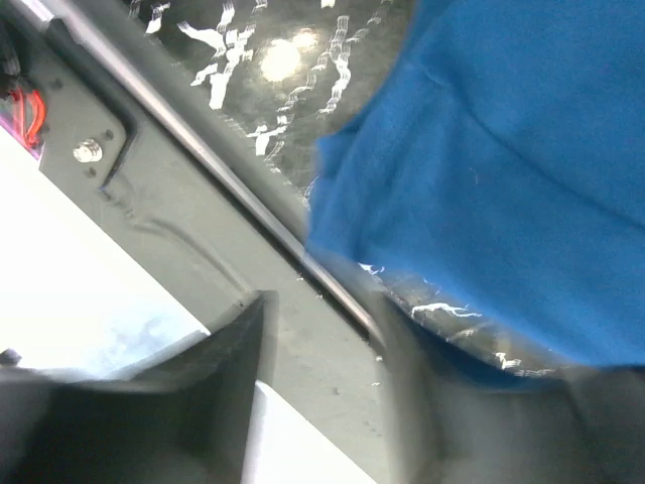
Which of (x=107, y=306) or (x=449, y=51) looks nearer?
(x=449, y=51)

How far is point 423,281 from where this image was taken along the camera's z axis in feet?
0.74

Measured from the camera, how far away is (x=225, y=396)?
6.9cm

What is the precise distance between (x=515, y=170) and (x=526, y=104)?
0.082 ft

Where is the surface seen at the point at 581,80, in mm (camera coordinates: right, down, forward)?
(87, -56, 133)

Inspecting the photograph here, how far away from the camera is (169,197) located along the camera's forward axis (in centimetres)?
26.2

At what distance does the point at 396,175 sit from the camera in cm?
17.4

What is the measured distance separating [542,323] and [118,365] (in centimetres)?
39.3

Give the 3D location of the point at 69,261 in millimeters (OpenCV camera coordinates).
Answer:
(-236, 14, 359)

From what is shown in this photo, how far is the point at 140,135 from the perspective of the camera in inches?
9.60

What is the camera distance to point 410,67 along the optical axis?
0.509 feet

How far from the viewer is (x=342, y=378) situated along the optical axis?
0.30 m

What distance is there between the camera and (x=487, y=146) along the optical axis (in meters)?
0.15

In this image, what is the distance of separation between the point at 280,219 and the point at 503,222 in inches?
5.02

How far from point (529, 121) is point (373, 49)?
0.237 ft

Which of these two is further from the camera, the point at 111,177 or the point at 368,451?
the point at 368,451

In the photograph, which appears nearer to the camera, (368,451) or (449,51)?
(449,51)

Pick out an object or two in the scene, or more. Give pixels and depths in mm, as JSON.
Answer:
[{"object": "blue cloth", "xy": [504, 151], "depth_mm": 150}]
